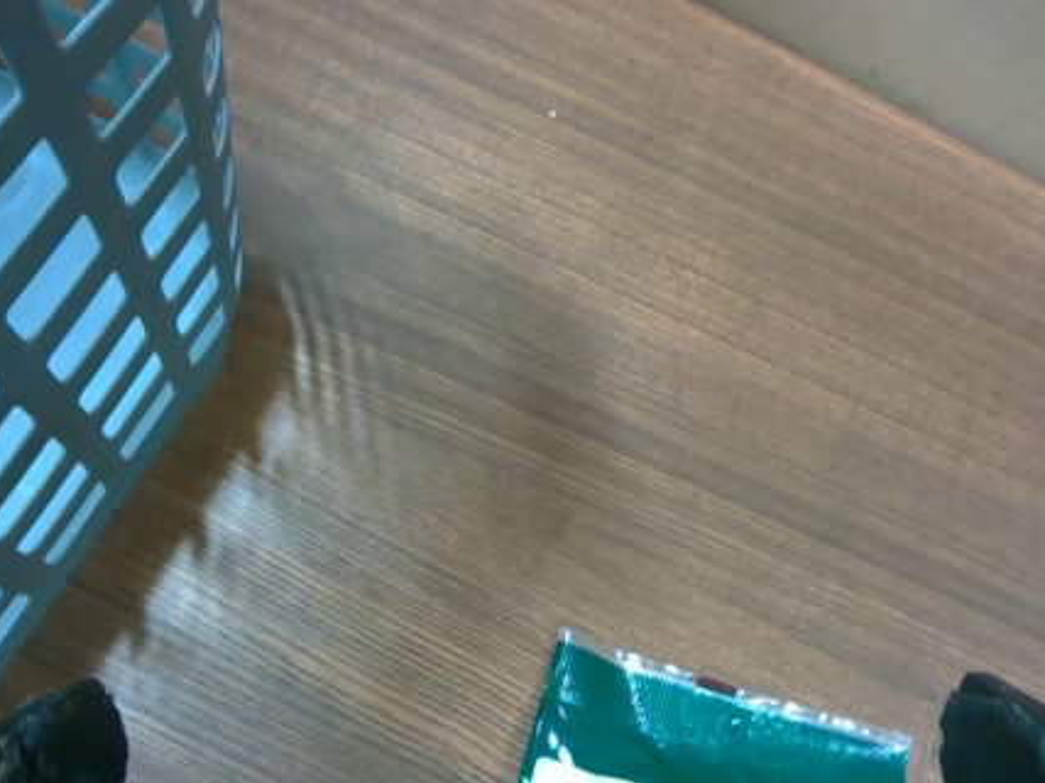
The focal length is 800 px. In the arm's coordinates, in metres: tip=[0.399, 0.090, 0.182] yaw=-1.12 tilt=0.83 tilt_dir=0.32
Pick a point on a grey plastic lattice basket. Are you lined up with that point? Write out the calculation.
Grey plastic lattice basket: at (1, 270)
Where the gripper would land if lowered straight down: (450, 739)
Error right in the picture ≈ -0.094 m
Error up in the picture ≈ 0.078 m
Picture right, in the arm's axes = (cos(yaw), sin(yaw)) = (cos(-1.12), sin(-1.12)) = (0.436, -0.900)
Picture up, in the arm's axes = (-sin(yaw), cos(yaw)) = (0.900, 0.436)
Move = error right × picture right + error up × picture up = -0.094 × (0.436, -0.900) + 0.078 × (0.900, 0.436) = (0.029, 0.119) m
Target = tip + move = (0.399, 0.090) + (0.029, 0.119) = (0.428, 0.209) m
Distance to move = √(0.029² + 0.119²) = 0.122 m
Lined up (within 0.02 m)? 0.122 ≥ 0.02, so no
